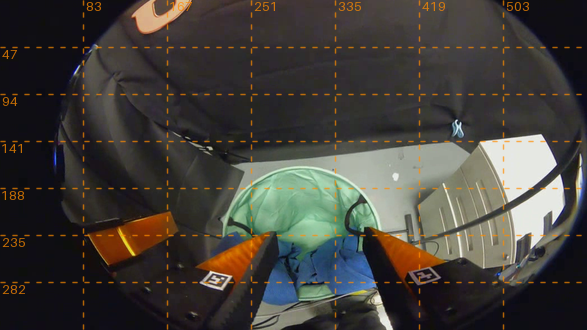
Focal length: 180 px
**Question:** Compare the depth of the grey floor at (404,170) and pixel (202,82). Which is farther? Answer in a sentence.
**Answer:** The grey floor at (404,170), it's more distant.

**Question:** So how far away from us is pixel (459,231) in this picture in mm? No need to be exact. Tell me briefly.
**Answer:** Roughly 260 mm.

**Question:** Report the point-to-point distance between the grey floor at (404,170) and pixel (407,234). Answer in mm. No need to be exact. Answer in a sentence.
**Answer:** I get 455 mm.

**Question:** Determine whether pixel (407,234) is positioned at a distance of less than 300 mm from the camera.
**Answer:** Nope

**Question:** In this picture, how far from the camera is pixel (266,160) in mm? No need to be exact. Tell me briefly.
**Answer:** 1136 mm, roughly.

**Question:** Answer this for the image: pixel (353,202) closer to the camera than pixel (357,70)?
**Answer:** Yep

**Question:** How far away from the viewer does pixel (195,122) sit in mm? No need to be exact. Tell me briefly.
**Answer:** Estimated at 772 mm.

